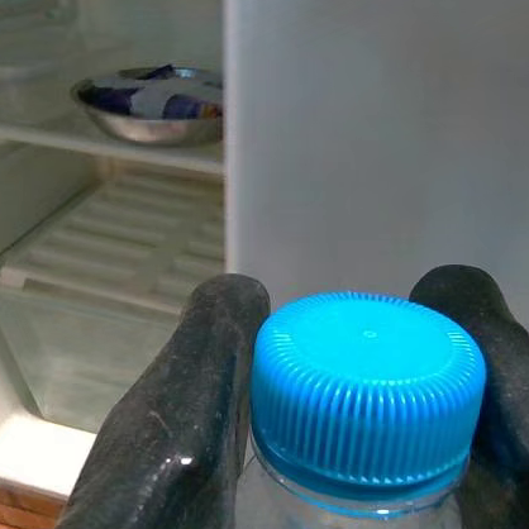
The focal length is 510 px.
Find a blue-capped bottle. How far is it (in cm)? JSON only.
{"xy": [368, 382], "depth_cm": 6.0}
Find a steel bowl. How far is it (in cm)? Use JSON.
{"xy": [133, 129], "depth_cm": 40.0}
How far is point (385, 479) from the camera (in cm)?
6.1
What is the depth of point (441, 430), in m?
0.060
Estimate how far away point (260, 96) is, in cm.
12.3
